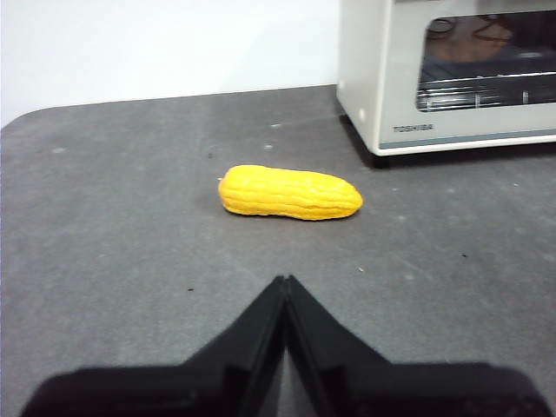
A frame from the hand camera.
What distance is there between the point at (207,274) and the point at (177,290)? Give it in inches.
My estimate is 1.0 inches.
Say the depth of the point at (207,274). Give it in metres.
Roughly 0.315 metres.
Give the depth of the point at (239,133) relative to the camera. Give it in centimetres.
About 56.5 centimetres from the camera.
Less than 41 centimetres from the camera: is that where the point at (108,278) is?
yep
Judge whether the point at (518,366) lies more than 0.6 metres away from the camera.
nope
